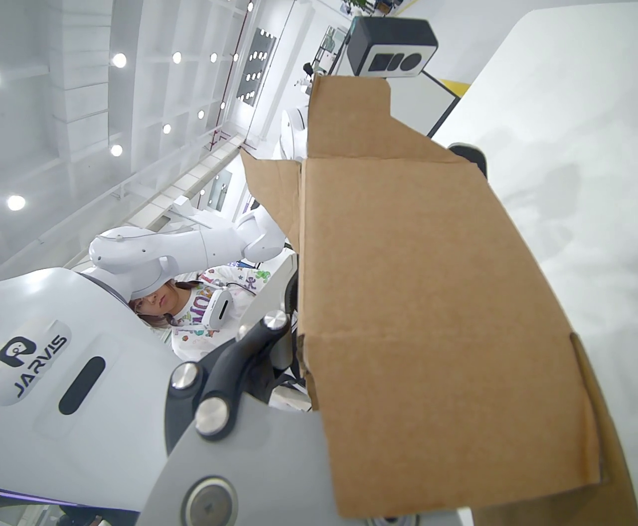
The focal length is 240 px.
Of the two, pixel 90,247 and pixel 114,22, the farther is pixel 114,22.
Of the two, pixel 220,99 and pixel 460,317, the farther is pixel 220,99.
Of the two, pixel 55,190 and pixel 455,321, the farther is pixel 55,190.
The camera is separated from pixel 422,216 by 89 millimetres.
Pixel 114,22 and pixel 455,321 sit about 5738 millimetres from each other.
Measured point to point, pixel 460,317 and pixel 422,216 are 40 millimetres apart.
